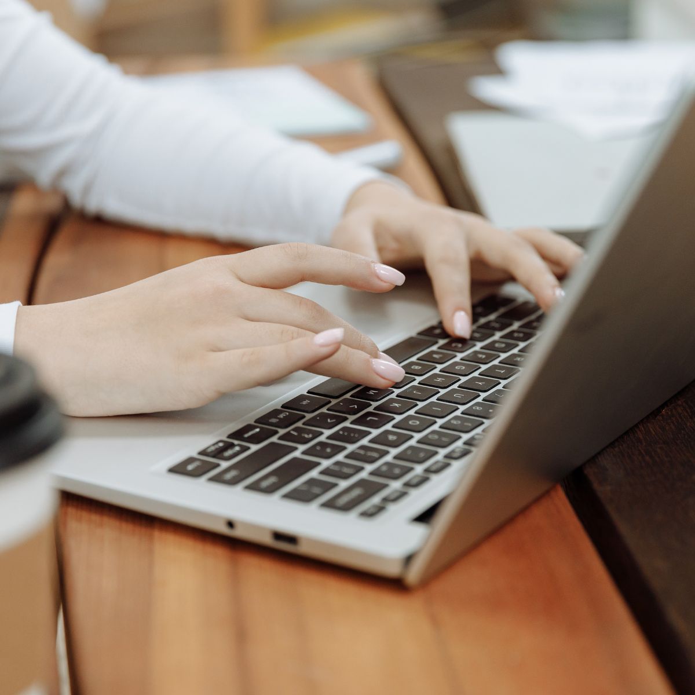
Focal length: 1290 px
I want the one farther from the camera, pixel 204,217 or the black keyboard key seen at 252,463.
Pixel 204,217
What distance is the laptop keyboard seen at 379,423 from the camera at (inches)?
22.6 in
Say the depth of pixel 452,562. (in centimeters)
51.5 cm
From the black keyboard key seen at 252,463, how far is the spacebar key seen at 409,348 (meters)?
0.141 m
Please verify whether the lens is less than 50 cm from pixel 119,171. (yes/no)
No
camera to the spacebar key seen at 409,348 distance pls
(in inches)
25.9 in
